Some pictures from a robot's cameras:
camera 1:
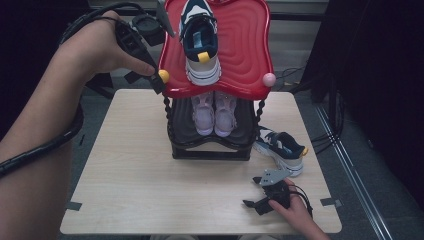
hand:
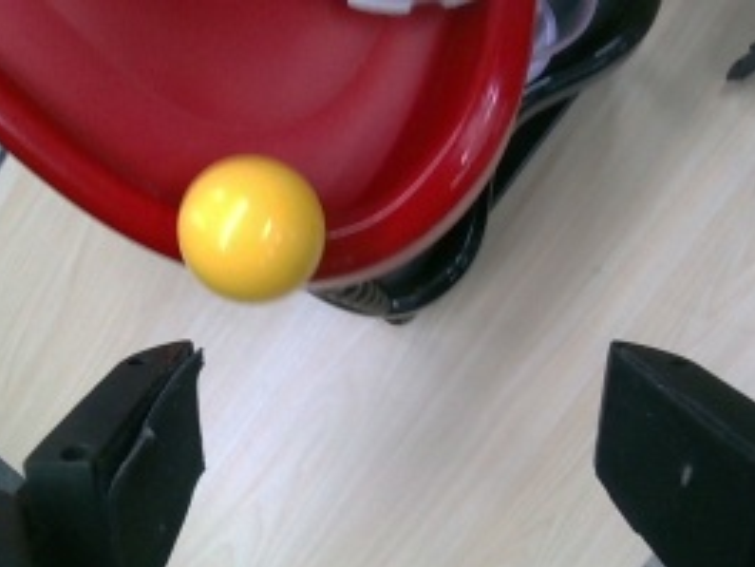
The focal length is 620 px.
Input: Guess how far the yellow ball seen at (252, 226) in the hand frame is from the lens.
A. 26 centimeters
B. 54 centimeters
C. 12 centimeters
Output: C
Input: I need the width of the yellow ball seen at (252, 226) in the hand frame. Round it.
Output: 3 centimeters
